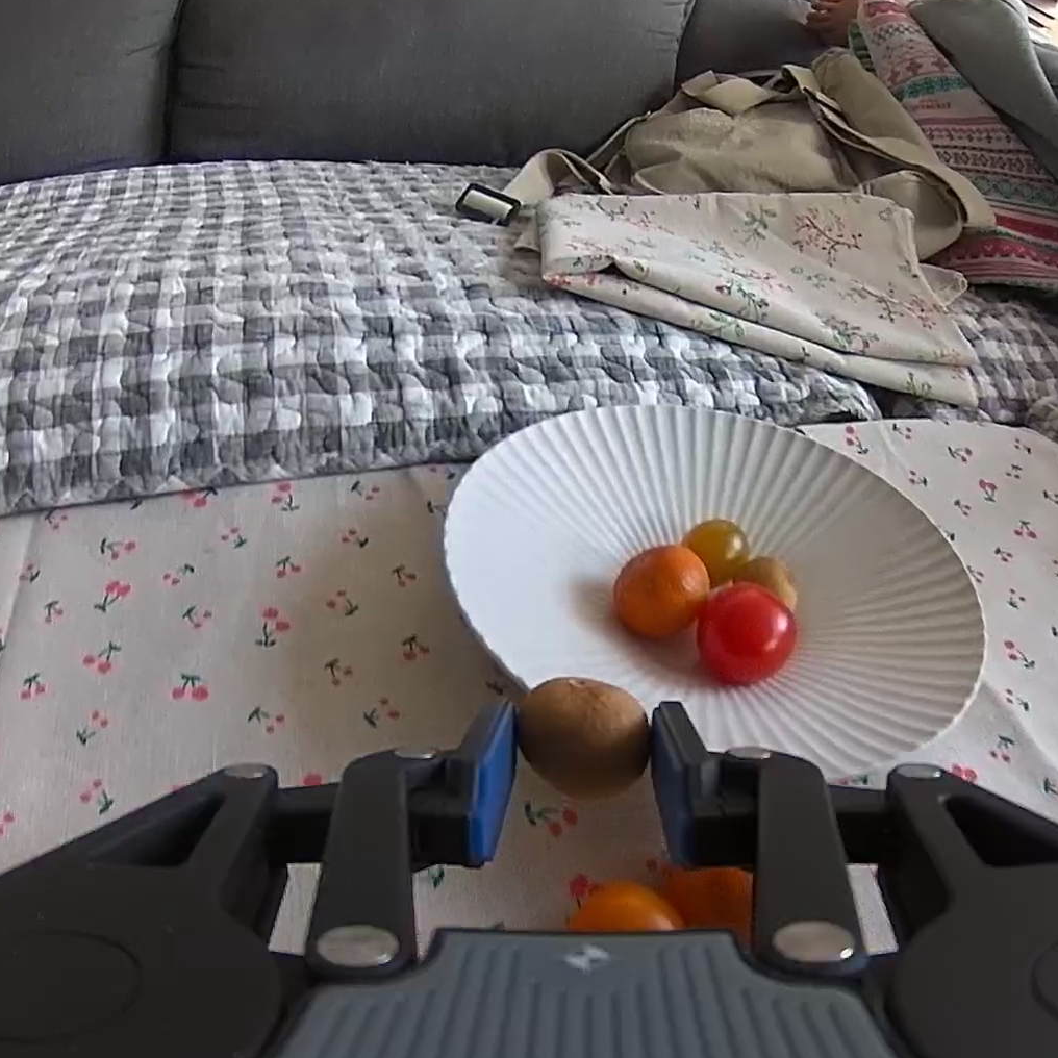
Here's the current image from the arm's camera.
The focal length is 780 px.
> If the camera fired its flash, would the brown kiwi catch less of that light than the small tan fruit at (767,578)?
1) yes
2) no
2)
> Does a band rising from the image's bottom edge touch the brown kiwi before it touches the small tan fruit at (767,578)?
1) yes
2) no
1)
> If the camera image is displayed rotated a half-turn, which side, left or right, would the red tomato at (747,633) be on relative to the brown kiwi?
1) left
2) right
1)
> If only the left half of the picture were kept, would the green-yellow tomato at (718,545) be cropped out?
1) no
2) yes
2)
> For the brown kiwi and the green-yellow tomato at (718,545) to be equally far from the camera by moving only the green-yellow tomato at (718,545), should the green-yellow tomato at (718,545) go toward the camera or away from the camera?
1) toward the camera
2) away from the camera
1)
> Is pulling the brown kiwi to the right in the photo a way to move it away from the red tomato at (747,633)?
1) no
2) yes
1)
